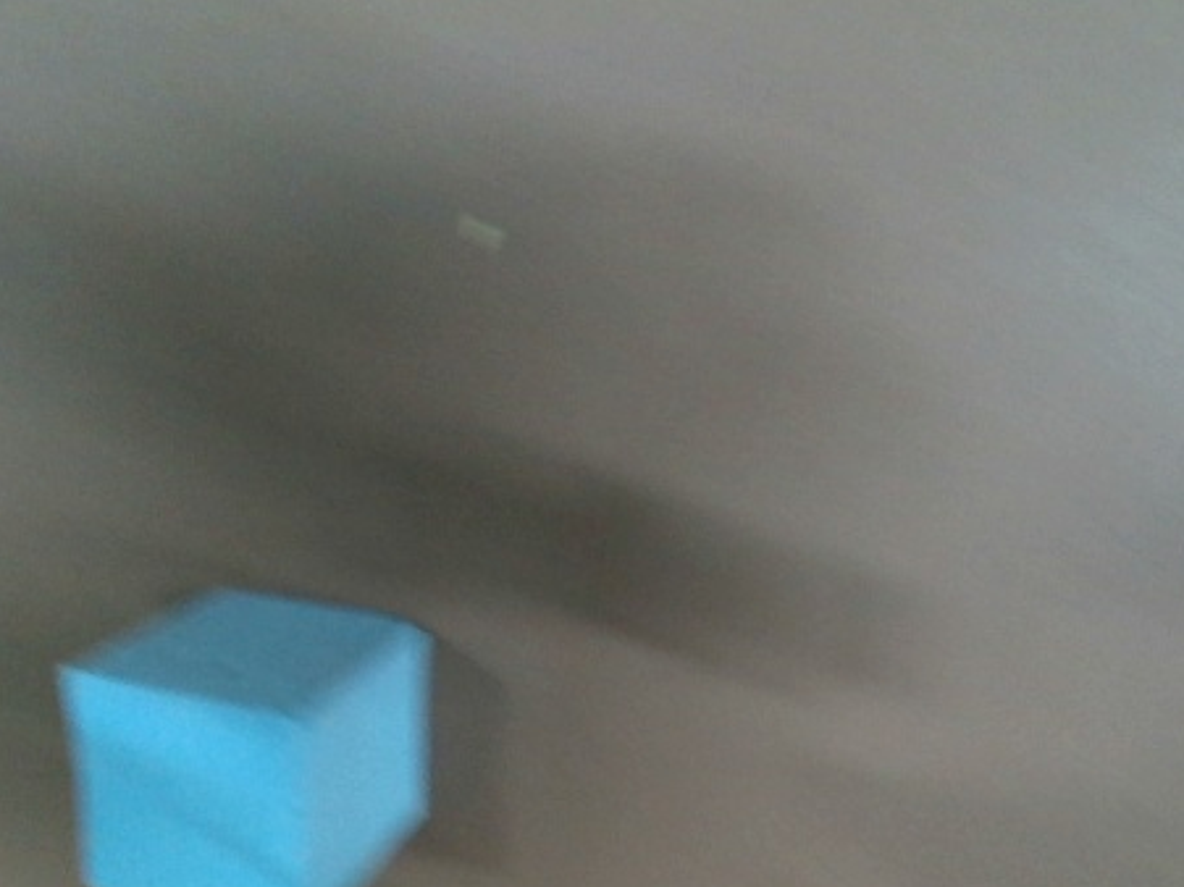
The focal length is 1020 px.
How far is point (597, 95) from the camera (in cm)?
24.6
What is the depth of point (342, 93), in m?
0.251
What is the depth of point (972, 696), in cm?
27.6
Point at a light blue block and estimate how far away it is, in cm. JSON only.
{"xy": [253, 728], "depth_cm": 21.9}
